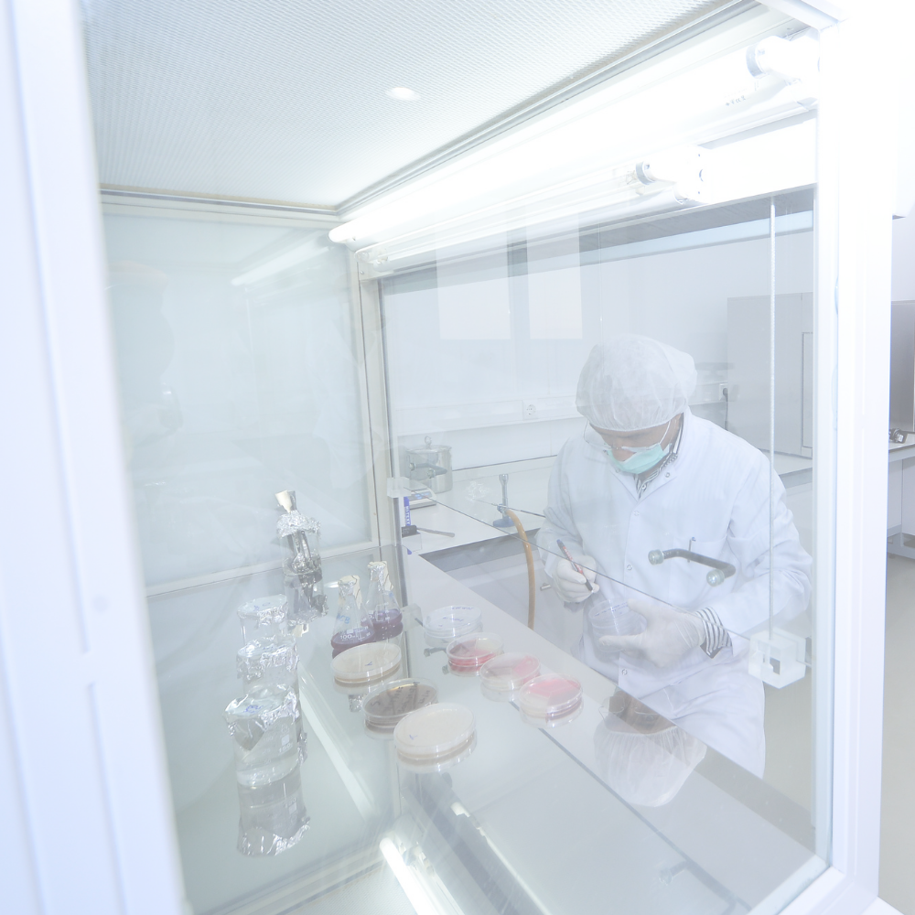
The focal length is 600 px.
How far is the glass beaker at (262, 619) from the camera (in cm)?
95.0
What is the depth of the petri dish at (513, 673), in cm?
98.8
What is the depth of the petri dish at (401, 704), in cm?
92.2
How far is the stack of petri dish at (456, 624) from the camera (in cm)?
119.3
